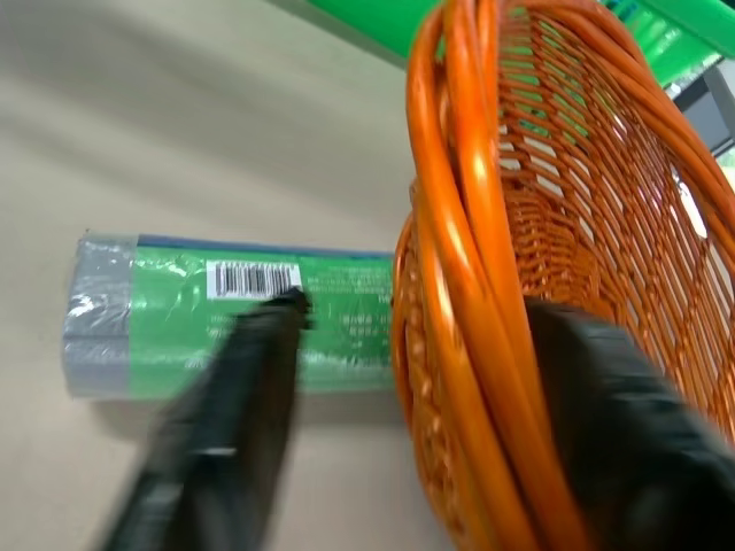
Question: The surface at (493, 227) or the surface at (314, 80): which one is farther away from the camera?
Answer: Comparing the surface at (493, 227) with the surface at (314, 80), the object at greater depth is the surface at (314, 80).

Question: Find which of the surface at (426, 270) and the surface at (263, 83) lies farther from the camera.
Answer: Between the surface at (263, 83) and the surface at (426, 270), the one that lies farther from the camera is the surface at (263, 83).

Question: Is the surface at (246, 153) in front of the surface at (486, 504), as seen from the camera? Yes or no?
Answer: no

Question: Find the distance between the surface at (426, 194) and the camera. Roughly is fine.
Answer: The depth of the surface at (426, 194) is 0.08 meters.

